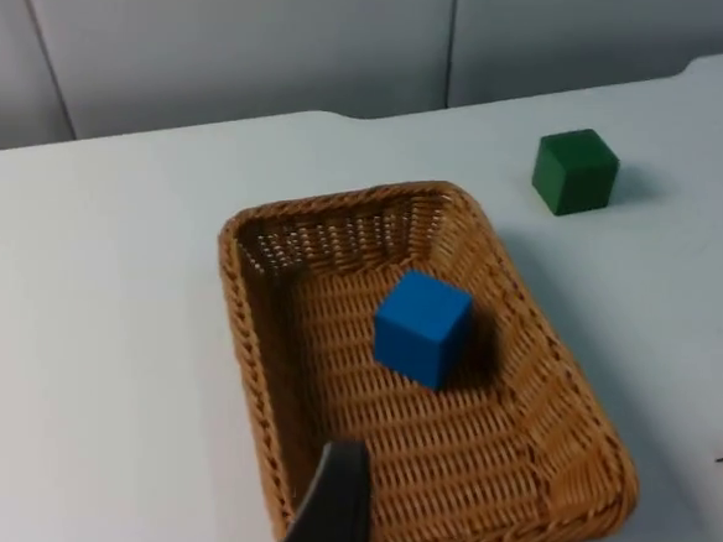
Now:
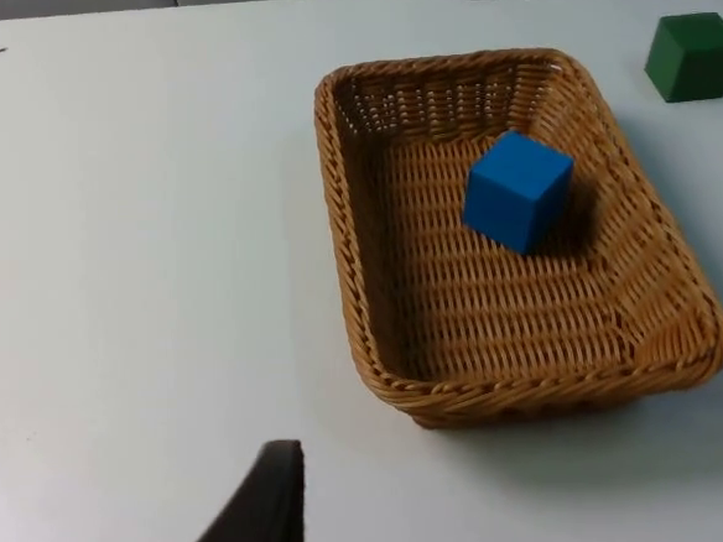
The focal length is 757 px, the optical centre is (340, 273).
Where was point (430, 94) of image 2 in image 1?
[331, 229]
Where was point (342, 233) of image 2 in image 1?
[254, 394]
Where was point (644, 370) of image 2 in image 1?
[558, 524]
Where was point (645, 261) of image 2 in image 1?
[549, 397]
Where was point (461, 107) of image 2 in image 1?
[362, 238]
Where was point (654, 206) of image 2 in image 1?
[551, 342]
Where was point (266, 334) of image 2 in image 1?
[184, 501]
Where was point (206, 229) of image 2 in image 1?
[114, 386]
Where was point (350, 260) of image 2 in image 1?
[265, 424]
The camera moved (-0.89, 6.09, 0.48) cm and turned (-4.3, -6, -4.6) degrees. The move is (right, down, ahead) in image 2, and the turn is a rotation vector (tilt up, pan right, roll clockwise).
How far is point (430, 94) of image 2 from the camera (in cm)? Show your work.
Same point in image 1: (331, 229)
Lens distortion: small
With the camera's turn undone = (331, 229) rotated by (4.3, 6, 4.6) degrees = (417, 174)
Shift in y = 174 − 94 = 80 px
Pixels from centre = 174 − 273 = -99 px
Depth = (focal length × move down − pixels from centre × move ahead) ÷ shift = (757 × 6.09 − (-99) × 0.48) ÷ 80 = (4610.13 − (-47.52)) ÷ 80 = 4657.65 ÷ 80 = 58.2 cm
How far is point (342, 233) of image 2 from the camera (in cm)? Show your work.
Same point in image 1: (254, 394)
Lens distortion: small
With the camera's turn undone = (254, 394) rotated by (4.3, 6, 4.6) degrees = (327, 332)
Shift in y = 332 − 233 = 99 px
Pixels from centre = 332 − 273 = 59 px
Depth = (focal length × move down − pixels from centre × move ahead) ÷ shift = (757 × 6.09 − 59 × 0.48) ÷ 99 = (4610.13 − 28.32) ÷ 99 = 4581.81 ÷ 99 = 46.3 cm
